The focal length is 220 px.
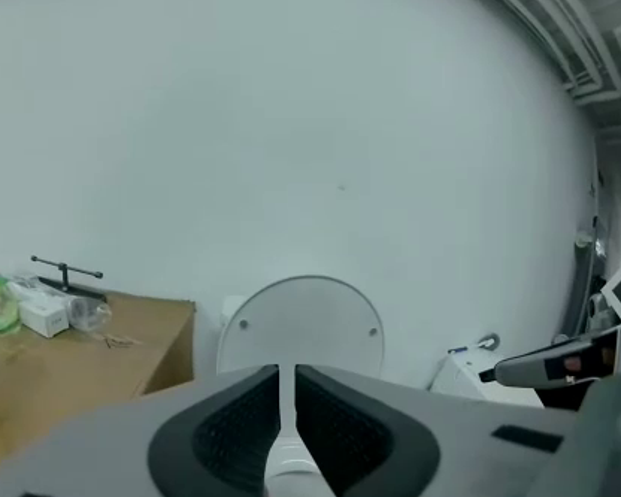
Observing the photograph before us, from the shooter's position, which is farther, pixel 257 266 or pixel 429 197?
pixel 429 197

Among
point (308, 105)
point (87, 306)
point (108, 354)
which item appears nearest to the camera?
point (108, 354)

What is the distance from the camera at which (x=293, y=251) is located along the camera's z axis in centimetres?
64.7

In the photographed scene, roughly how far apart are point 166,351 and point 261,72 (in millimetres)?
763

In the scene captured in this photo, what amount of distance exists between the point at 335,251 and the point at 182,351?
1.645 ft

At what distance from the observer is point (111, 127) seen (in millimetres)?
465

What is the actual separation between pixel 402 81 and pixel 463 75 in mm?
374

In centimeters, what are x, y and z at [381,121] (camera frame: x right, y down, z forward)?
(23.6, -41.2, 67.6)

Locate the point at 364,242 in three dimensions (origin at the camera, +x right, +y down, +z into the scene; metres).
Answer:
(0.171, -0.019, 0.705)

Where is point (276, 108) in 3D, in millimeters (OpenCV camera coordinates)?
(-90, -407, 589)

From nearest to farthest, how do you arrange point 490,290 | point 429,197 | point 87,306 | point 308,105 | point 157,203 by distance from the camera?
point 87,306 → point 157,203 → point 308,105 → point 429,197 → point 490,290

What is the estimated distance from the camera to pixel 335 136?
2.110 ft

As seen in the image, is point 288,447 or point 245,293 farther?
point 245,293

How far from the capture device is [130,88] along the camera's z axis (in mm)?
465

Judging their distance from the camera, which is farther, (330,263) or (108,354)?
(330,263)

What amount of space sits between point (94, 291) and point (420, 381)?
124.6 centimetres

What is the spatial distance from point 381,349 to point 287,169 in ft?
1.729

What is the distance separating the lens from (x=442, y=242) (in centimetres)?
79.1

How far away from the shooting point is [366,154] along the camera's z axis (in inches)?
26.59

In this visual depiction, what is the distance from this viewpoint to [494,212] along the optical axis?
33.90 inches

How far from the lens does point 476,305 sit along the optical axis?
0.891m

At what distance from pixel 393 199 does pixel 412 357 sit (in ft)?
2.024

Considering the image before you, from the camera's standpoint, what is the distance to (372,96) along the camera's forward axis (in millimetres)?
658
